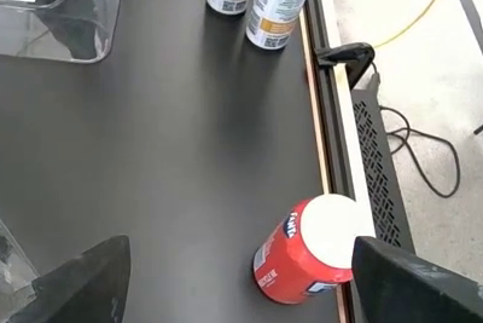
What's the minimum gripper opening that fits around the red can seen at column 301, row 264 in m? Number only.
0.062
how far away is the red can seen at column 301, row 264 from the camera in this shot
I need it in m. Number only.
0.275
